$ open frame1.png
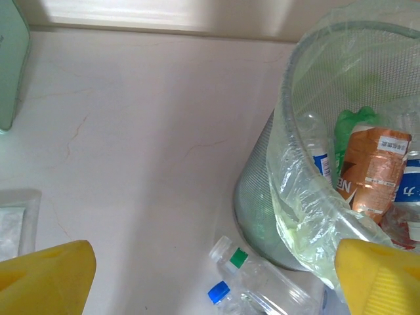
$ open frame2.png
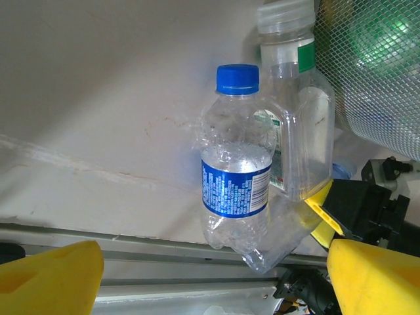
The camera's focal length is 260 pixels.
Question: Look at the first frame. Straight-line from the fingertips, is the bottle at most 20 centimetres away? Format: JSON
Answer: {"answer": false}

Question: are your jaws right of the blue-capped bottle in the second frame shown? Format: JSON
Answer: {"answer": false}

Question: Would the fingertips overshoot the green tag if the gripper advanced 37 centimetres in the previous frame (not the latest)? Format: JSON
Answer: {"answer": true}

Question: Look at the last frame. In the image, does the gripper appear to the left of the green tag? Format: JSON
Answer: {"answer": true}

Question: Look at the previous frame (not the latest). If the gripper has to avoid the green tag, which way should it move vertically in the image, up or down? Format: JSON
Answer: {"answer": "up"}

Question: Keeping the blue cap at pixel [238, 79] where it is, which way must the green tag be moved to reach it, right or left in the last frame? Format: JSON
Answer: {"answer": "left"}

